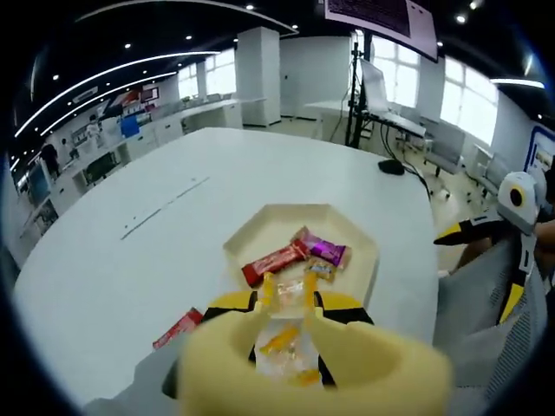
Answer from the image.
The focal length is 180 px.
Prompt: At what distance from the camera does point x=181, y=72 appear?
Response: 4.38 m

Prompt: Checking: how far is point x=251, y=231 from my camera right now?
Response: 0.28 m

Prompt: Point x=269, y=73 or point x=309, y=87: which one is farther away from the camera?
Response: point x=309, y=87

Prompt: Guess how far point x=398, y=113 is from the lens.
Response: 3.11 m

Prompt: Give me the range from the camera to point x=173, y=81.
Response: 4.43 m

